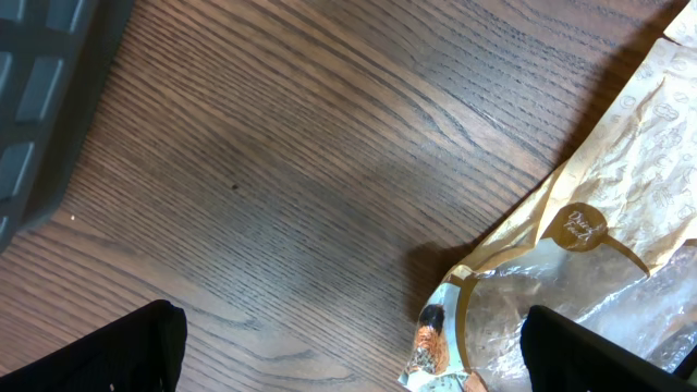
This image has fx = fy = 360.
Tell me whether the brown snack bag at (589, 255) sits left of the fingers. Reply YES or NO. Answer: NO
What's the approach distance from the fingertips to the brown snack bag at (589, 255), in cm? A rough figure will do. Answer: 6 centimeters ahead.
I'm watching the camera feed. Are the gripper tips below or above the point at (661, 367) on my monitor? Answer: In the 2D image, the gripper tips are above the point at (661, 367).
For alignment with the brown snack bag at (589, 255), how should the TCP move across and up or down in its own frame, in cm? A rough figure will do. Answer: It's 11 centimeters to the right and 2 centimeters down.
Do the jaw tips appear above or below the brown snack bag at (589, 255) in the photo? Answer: In the photo, the jaw tips are below the brown snack bag at (589, 255).
